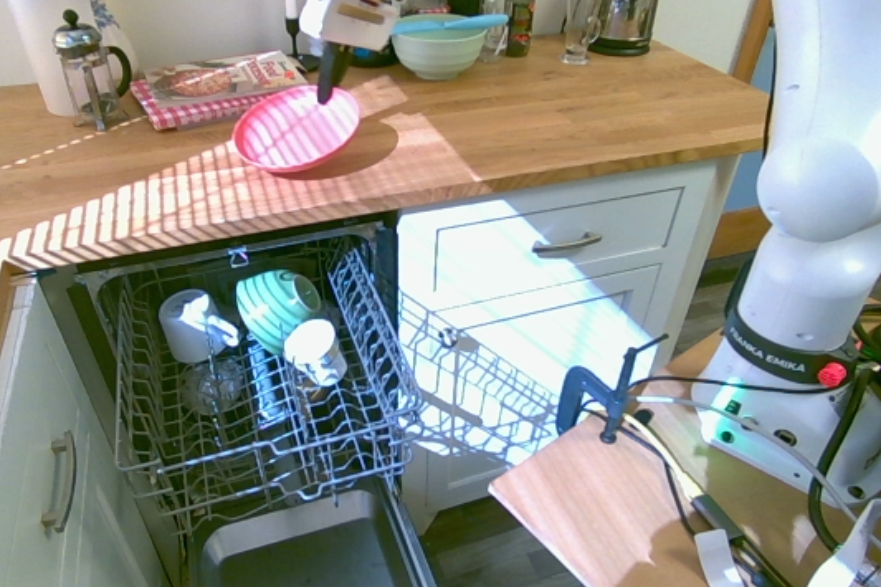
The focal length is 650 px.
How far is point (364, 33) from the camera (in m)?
0.996
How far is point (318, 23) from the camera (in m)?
0.892
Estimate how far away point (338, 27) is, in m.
0.930
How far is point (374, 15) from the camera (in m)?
0.998
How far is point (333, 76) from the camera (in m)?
0.998
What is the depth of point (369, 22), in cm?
99.1
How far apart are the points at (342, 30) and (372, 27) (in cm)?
8.0
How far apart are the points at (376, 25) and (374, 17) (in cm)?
1.4
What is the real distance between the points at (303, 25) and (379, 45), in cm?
18.1
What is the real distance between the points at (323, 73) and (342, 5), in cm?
11.4
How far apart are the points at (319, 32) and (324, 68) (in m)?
0.098
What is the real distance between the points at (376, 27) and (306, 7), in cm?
15.2
